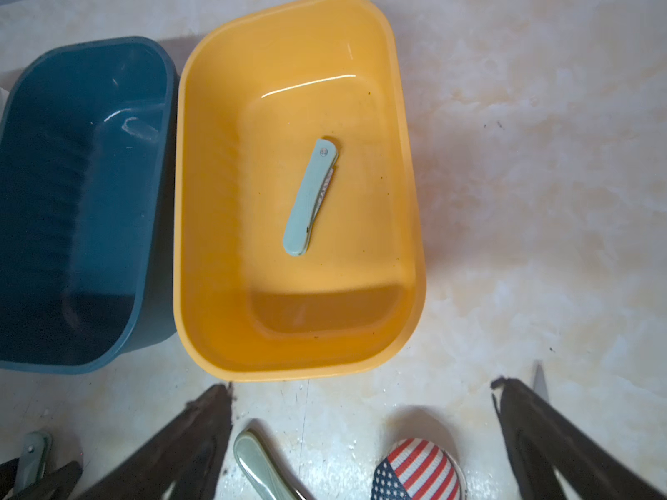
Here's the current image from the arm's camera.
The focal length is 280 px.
**Question:** ok so the point at (390, 385) and the flag-printed pouch at (418, 469), which one is further away from the camera in this shot
**Answer:** the point at (390, 385)

**Question:** Tell which is farther away: the point at (271, 129) or the point at (479, 464).
**Answer:** the point at (271, 129)

**Question:** Estimate how far the point at (614, 225) lies from the flag-printed pouch at (418, 469) in the physical scene.
**Answer:** approx. 21.7 cm

**Question:** What depth does the camera see the point at (614, 225) at?
**Answer:** approx. 19.0 cm

**Question:** What's the camera depth reading for the point at (409, 466)?
**Answer:** approx. 17.8 cm

